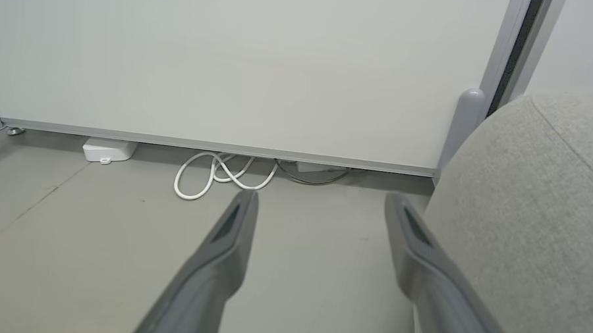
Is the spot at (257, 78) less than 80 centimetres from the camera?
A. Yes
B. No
A.
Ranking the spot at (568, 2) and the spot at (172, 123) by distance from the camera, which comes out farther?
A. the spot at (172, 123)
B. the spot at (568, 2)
A.
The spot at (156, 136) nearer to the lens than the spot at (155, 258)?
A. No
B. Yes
A.
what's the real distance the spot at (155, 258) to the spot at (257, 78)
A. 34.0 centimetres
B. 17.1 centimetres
A.
